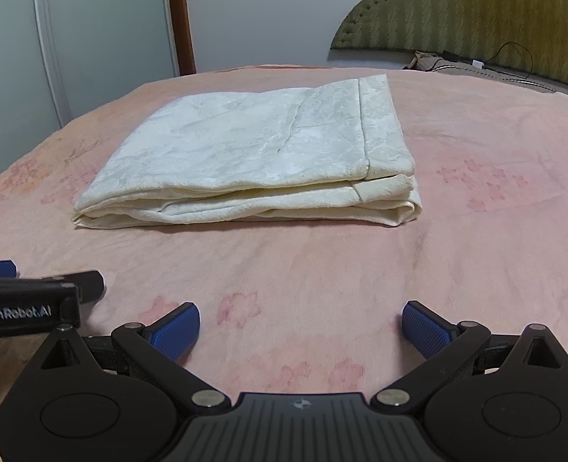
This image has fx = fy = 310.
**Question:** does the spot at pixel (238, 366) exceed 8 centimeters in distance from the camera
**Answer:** Yes.

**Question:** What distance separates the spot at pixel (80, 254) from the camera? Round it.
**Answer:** Around 22 centimeters.

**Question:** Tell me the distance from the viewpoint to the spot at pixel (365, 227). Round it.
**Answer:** Around 21 centimeters.

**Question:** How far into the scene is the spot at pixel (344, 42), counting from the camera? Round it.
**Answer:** Around 125 centimeters.

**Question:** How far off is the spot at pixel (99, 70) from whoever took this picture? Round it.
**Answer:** Around 94 centimeters.

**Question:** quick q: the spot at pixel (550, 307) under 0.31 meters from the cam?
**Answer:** Yes.

